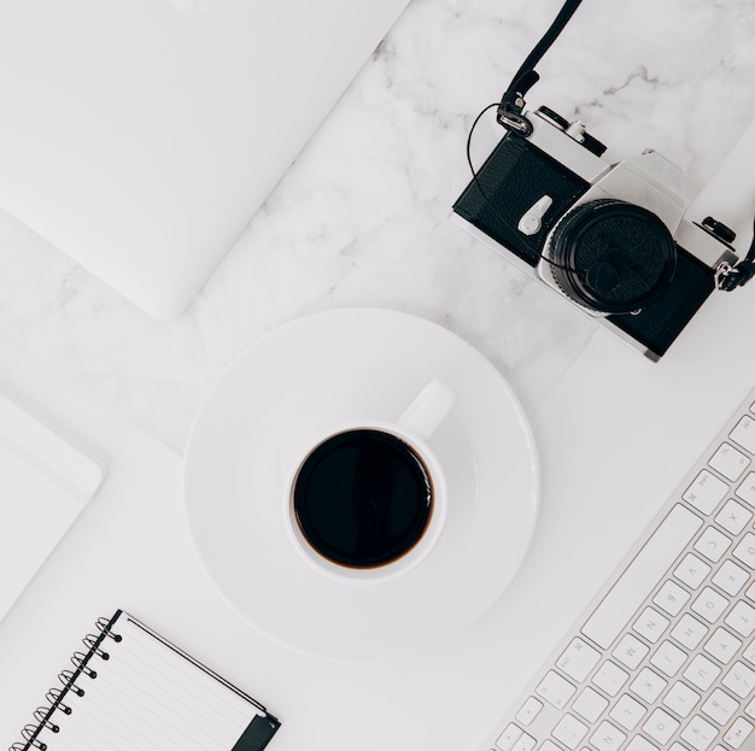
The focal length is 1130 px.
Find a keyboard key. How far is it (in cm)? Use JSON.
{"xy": [641, 575], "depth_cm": 61.6}
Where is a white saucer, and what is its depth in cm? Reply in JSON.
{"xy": [329, 395], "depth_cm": 63.5}
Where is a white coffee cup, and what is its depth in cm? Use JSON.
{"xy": [370, 494], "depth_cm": 63.1}
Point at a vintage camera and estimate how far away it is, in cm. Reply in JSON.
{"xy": [598, 228], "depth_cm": 56.0}
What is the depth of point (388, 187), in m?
0.655
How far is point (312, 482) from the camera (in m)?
0.625
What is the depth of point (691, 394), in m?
0.631
